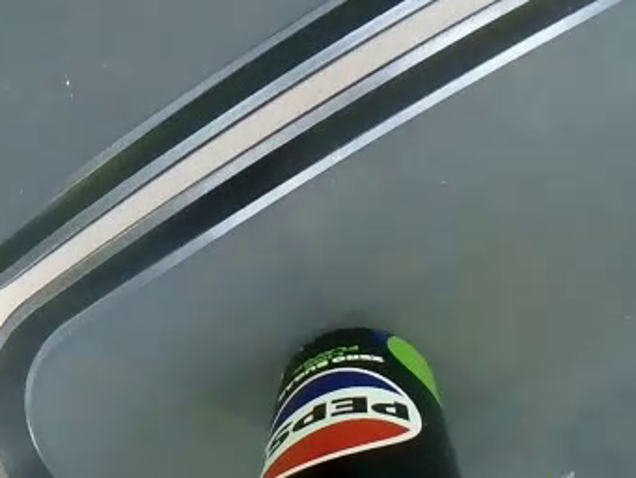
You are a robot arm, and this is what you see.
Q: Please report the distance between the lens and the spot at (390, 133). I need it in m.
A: Close to 0.205 m.
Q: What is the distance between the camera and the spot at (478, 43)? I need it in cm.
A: Somewhere near 19.8 cm.
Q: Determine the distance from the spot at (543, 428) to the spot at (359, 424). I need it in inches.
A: Somewhere around 4.2 in.
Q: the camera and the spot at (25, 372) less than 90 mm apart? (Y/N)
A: N
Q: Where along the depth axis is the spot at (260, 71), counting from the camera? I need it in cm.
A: That's 20.2 cm.
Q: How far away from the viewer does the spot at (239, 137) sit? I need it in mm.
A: Estimated at 206 mm.
